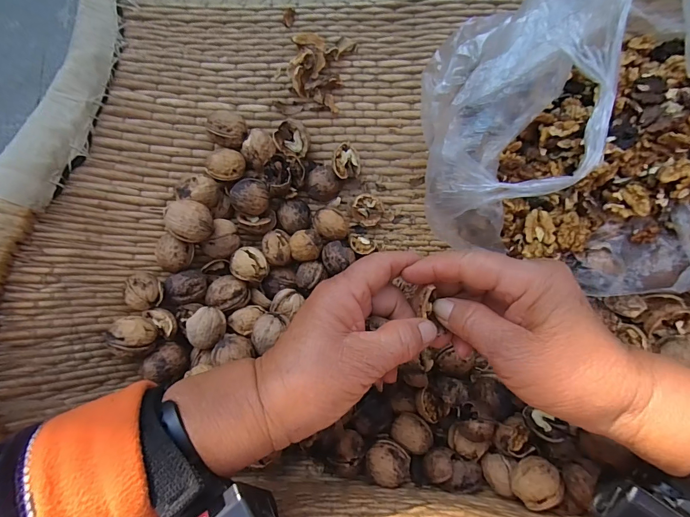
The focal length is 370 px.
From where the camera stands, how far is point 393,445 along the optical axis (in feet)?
0.951

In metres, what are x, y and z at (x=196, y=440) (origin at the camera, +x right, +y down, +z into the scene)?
(-0.071, 0.087, 0.174)

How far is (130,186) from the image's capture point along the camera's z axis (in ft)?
1.033

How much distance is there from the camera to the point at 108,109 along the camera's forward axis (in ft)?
1.043

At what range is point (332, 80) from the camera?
0.346 meters

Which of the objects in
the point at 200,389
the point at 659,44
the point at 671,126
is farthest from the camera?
the point at 659,44

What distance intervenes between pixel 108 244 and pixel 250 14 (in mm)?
252

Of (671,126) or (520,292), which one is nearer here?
(520,292)

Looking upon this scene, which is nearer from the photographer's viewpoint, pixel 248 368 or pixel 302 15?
pixel 248 368

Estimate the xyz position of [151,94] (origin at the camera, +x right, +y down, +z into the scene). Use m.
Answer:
(-0.176, -0.150, 0.336)

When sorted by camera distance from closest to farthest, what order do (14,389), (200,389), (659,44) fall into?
(200,389)
(14,389)
(659,44)

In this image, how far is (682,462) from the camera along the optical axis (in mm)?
167

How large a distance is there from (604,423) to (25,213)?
382 millimetres

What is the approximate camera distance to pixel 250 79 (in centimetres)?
35.4

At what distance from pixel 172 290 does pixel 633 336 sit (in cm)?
37.5

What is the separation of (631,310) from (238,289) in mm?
328

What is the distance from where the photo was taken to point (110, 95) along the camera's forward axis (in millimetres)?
320

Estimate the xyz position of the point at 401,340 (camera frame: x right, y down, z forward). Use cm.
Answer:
(3.1, 4.5, 20.2)

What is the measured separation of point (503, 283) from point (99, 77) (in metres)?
0.361

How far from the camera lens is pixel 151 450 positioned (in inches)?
6.43

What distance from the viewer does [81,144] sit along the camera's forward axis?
0.976 ft

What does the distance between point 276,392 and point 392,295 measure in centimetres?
9.6

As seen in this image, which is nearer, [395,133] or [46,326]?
[46,326]
